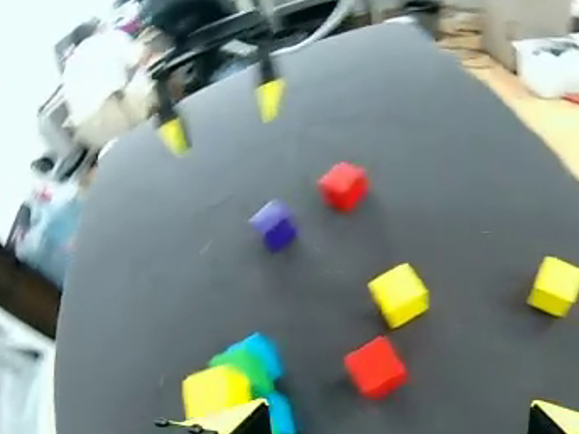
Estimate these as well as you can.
farther from camera: point (534, 157) than point (522, 336)?
Yes.
So how far is point (247, 254) from point (534, 157)? Use centimeters.
Approx. 32.1 centimetres.
Is point (520, 245) in excess of 50 centimetres from the lens?
No.
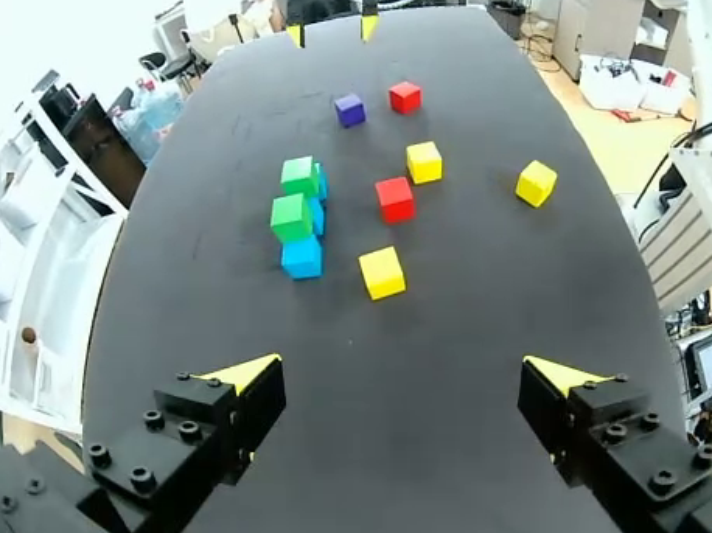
farther from camera: point (425, 367) than point (232, 44)?
No.
So how far is point (260, 328) from point (361, 48)? Use centimeters.
Approx. 53.1 centimetres.
Is point (260, 328) in excess of 14 centimetres from the lens?
Yes.
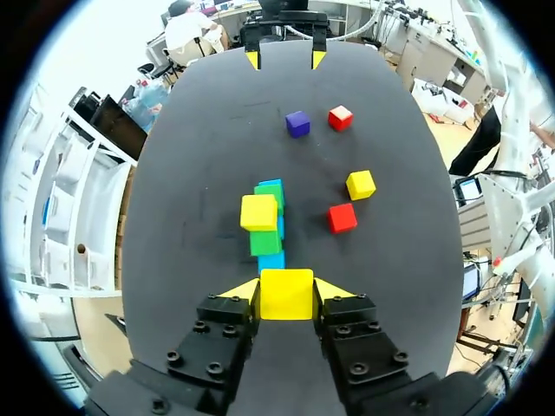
farther from camera: point (166, 248) than point (388, 320)?
Yes.
So how far is point (388, 320) from point (376, 189)? Use centimeters.
Approx. 20.7 centimetres.
Is point (192, 163) in excess of 10 centimetres from the lens?
Yes.
